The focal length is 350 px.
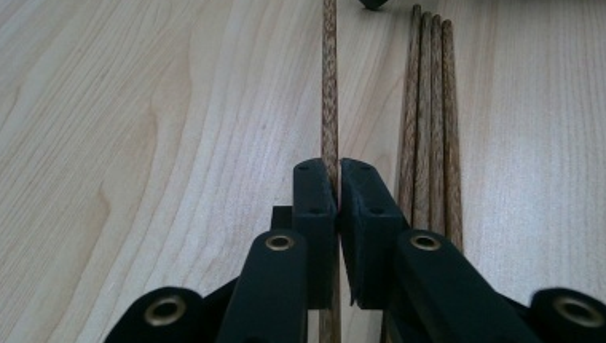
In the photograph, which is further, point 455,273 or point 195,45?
point 195,45

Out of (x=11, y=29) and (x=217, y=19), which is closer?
(x=217, y=19)

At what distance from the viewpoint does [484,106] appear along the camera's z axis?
0.164 m

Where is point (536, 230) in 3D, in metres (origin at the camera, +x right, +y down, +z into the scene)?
(0.091, 0.023, 0.136)

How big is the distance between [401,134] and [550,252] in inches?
2.93

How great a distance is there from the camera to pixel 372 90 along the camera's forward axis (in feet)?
0.579

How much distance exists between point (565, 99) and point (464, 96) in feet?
0.143

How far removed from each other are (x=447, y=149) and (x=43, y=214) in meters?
0.194

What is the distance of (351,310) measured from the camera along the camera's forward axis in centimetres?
11.9

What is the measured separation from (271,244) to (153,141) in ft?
0.431

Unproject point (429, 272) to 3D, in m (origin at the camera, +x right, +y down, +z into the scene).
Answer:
(0.023, 0.018, 0.064)

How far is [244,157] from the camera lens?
0.549ft

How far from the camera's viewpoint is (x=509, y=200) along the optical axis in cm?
14.2

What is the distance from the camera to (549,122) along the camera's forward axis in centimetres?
15.6

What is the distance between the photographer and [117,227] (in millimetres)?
158

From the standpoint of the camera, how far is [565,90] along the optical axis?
0.534ft

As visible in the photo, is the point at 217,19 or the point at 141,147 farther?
the point at 217,19

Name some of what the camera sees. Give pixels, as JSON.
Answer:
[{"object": "single brown chopstick", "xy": [330, 98]}]
